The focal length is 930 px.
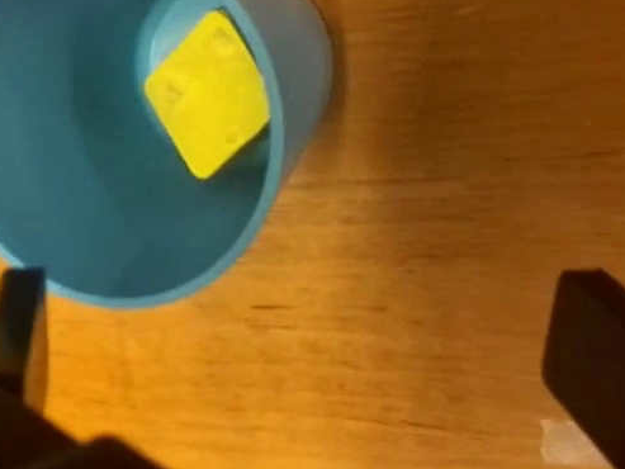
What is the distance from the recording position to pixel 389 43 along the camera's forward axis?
0.245m

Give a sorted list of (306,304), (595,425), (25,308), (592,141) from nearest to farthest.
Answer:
(25,308) → (595,425) → (592,141) → (306,304)

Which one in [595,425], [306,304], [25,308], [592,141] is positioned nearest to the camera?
[25,308]

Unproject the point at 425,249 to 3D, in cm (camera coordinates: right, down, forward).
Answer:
(2.9, 0.4, 25.8)

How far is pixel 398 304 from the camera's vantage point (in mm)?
265

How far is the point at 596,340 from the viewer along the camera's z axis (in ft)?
0.518

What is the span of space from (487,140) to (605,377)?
10.2 centimetres

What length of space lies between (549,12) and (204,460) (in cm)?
16.6

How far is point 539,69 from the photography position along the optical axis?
0.781 ft

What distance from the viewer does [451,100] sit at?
24.5 cm

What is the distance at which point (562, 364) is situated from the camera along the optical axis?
169 millimetres

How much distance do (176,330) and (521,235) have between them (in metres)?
0.104

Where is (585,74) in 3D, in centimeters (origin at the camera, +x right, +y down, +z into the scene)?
(6.3, -3.8, 23.6)

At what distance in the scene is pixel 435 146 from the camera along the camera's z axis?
0.250m

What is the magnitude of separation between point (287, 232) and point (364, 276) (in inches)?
0.97

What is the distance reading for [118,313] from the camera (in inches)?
11.40

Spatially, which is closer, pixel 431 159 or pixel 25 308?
pixel 25 308

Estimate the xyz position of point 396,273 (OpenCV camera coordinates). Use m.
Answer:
(0.022, 0.011, 0.262)

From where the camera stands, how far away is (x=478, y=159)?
248 mm

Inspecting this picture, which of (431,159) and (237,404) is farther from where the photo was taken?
(237,404)

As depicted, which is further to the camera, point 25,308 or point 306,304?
point 306,304
